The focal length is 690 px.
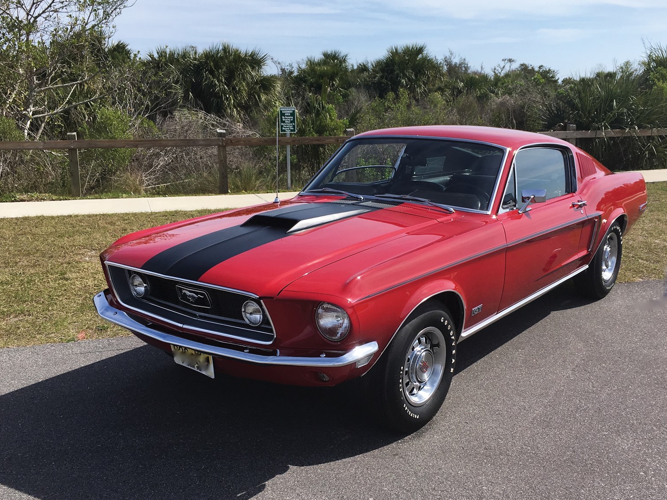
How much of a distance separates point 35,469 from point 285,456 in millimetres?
1181

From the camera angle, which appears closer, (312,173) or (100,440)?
(100,440)

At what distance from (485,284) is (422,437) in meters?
1.02

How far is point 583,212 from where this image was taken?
5281 mm

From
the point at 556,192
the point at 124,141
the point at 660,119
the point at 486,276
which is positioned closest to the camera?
the point at 486,276

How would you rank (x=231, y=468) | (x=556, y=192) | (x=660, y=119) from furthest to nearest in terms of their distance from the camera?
(x=660, y=119) > (x=556, y=192) > (x=231, y=468)

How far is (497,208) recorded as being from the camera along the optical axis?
4.32 m

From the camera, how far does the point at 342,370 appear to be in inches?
124

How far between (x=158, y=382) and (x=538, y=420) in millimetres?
2330

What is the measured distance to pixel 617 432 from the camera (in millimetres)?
3588

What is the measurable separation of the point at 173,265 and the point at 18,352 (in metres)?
2.00

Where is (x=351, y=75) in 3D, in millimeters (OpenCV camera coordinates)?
(756, -7079, 28047)

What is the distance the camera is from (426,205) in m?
4.38

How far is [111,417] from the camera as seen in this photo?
3.87 meters

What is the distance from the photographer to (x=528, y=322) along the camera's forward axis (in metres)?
5.47

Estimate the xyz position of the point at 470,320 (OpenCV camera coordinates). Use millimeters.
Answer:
(802, 415, 3982)

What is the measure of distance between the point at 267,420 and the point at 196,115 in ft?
49.1

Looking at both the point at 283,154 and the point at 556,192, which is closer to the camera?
the point at 556,192

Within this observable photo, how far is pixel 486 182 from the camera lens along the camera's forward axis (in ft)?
14.6

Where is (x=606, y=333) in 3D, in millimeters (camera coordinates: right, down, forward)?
(2107, 643, 5187)

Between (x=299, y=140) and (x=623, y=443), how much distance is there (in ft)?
33.3

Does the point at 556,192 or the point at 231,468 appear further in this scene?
the point at 556,192

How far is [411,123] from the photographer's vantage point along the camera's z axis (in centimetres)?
1592
